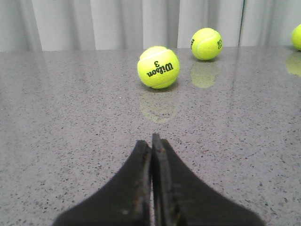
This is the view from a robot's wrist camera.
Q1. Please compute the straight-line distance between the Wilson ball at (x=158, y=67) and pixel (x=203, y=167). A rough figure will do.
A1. Somewhere around 19cm.

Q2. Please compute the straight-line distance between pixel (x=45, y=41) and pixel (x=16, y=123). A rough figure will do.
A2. Somewhere around 43cm.

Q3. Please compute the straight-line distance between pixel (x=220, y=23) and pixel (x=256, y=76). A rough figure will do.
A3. Somewhere around 26cm.

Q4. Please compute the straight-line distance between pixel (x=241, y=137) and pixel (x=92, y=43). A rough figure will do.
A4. Somewhere around 53cm.

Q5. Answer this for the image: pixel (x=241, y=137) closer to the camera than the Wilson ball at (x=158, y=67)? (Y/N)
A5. Y.

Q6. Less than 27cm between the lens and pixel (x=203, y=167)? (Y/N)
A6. Y.

